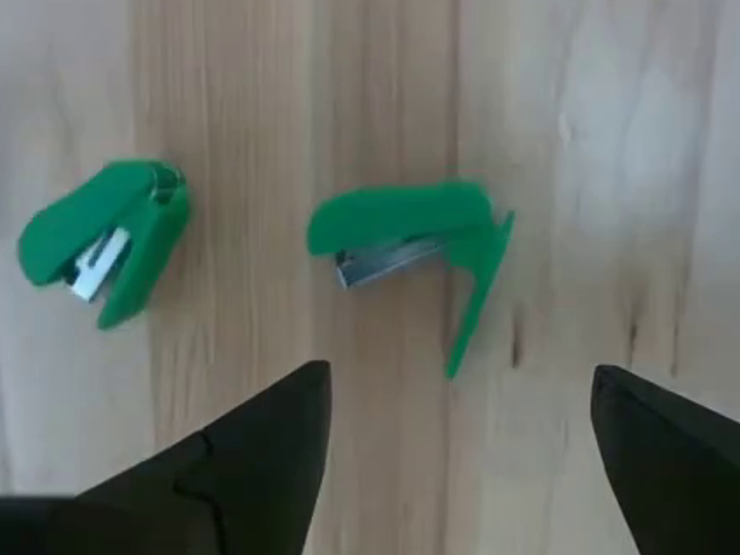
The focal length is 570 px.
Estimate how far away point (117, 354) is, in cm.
14.7
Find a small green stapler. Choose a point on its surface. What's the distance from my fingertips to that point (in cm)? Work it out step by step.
Where the fingertips would meet: at (468, 387), depth ≈ 10.9 cm
Small green stapler: at (105, 234), depth ≈ 12.5 cm
Forward = object depth - fingertip depth = 12.5 - 10.9 = 1.6 cm
Right of the fingertips ≈ -7.9 cm
Down from the fingertips ≈ -3.1 cm
Straight-line distance = √(forward² + right² + down²) = √(1.6² + (-7.9)² + (-3.1)²) = 8.6 cm
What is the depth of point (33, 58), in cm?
13.5
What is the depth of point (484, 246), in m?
0.12
